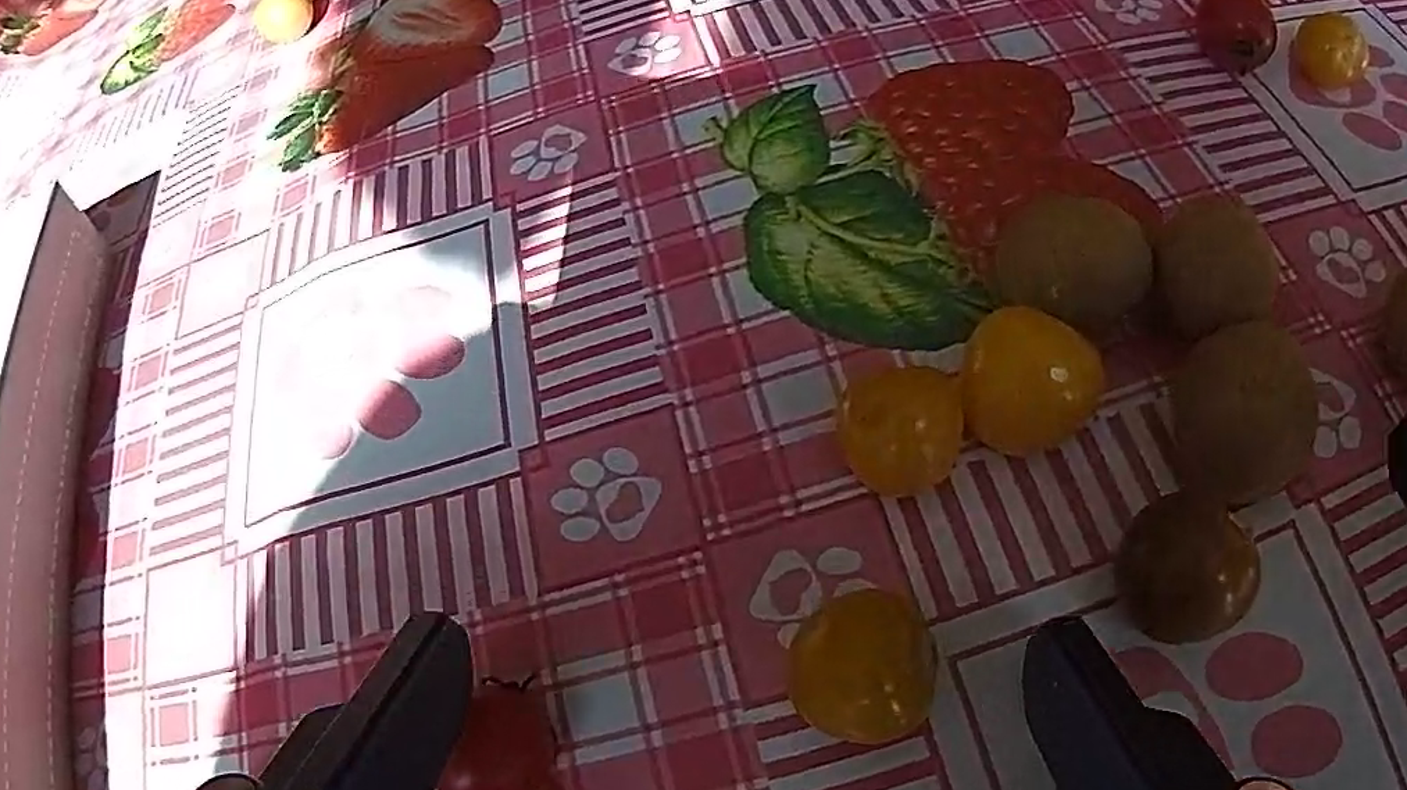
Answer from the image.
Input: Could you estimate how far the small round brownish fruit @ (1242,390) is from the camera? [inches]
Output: 4.5 inches
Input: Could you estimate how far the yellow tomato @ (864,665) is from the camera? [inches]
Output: 4.3 inches
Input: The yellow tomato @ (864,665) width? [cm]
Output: 2.0 centimetres
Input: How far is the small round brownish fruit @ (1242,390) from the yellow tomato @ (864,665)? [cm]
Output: 7.0 centimetres
